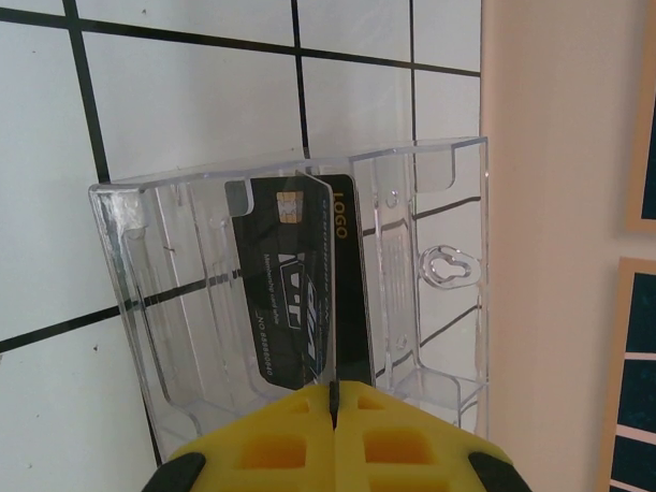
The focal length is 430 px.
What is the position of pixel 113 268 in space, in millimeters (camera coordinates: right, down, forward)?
(-79, 8, 155)

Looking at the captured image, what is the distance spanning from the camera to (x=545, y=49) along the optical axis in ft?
1.104

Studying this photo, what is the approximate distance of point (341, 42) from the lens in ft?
0.744

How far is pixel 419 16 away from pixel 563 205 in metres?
0.196

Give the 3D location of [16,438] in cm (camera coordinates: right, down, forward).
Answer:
(-10.4, 6.4, 13.9)

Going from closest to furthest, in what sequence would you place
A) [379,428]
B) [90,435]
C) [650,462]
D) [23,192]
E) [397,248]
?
[379,428]
[23,192]
[90,435]
[397,248]
[650,462]

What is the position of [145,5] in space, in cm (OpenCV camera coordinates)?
(-6.6, -8.7, 15.4)

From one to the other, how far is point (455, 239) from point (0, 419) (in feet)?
0.992

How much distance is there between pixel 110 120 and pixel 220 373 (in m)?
0.114

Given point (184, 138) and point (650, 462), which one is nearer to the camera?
point (184, 138)

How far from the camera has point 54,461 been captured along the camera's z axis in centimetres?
14.8

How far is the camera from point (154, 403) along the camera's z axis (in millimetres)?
172

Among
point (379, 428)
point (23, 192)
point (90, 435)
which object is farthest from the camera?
point (90, 435)

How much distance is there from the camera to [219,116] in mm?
180

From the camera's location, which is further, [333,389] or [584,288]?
[584,288]

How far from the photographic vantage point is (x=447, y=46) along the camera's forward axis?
0.302m

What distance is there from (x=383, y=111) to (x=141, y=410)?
205 millimetres

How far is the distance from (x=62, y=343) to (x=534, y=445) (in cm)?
43.4

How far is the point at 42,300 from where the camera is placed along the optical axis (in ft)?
0.459

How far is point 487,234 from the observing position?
0.385 m

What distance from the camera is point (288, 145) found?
209mm

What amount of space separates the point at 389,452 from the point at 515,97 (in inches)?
14.07

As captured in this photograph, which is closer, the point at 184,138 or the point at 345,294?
the point at 345,294
